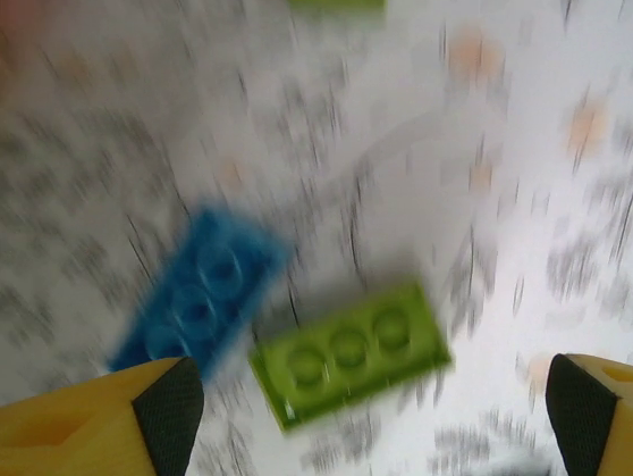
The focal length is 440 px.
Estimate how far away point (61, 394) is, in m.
0.073
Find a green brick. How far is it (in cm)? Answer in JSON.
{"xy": [348, 353], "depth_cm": 15.0}
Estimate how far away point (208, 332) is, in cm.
13.9
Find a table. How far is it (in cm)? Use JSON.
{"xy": [589, 226], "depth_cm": 15.4}
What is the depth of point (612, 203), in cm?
15.3
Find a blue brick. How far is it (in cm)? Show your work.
Location: (200, 301)
Edge pixels: (156, 281), (239, 328)
Apparent size = sqrt((239 - 156)^2 + (328 - 281)^2) = 95 px
Physical size ≈ 3.0 cm
Distance = focal length * physical size / apparent size = 440 * 3.0 / 95 = 13.9 cm
